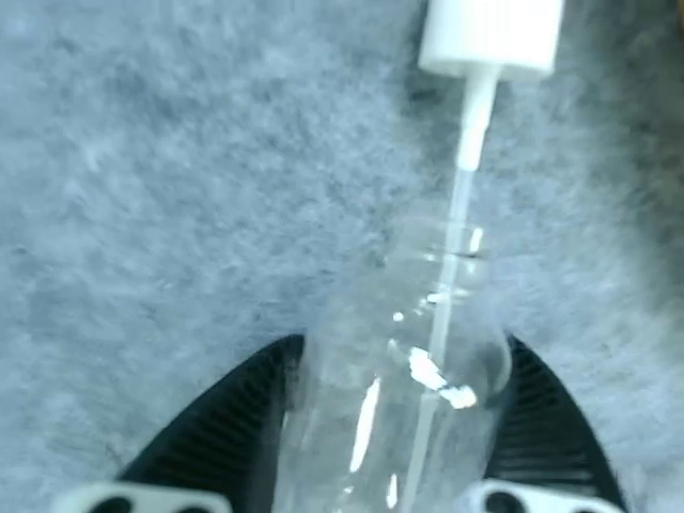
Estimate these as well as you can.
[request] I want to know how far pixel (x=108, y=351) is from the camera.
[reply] 11.7 cm
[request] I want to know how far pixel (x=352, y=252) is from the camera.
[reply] 11.0 cm
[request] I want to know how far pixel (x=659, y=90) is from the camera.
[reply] 9.9 cm
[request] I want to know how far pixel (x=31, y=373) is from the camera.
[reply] 11.9 cm
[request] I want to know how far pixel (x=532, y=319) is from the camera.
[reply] 11.6 cm
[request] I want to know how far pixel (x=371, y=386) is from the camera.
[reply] 11.0 cm
